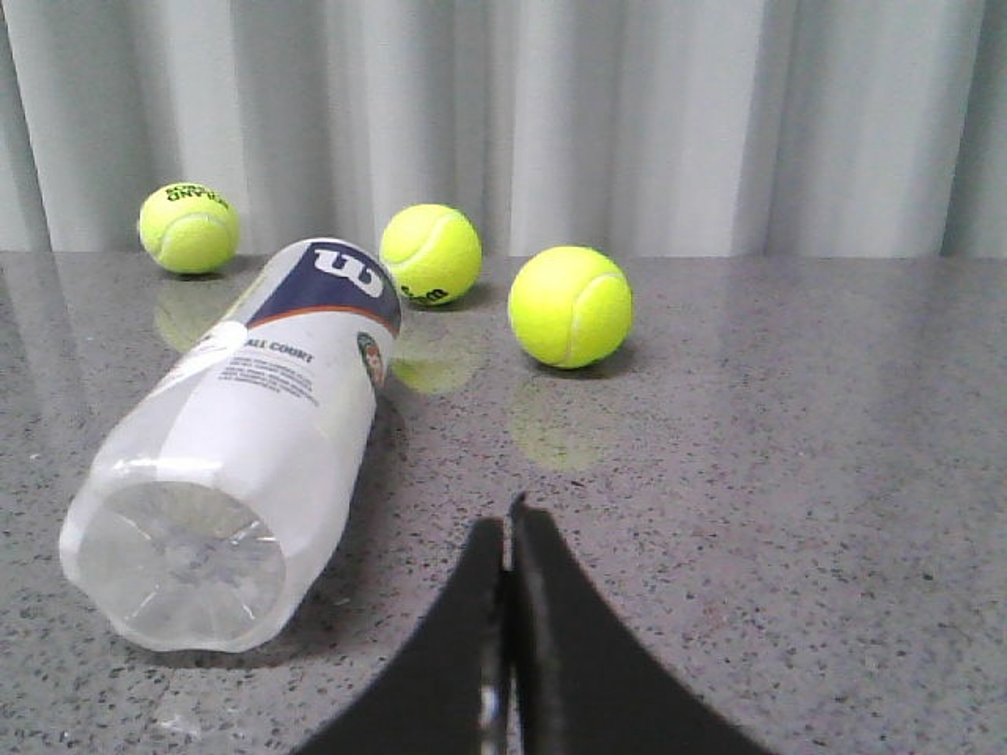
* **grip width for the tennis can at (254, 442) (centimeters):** 7.1
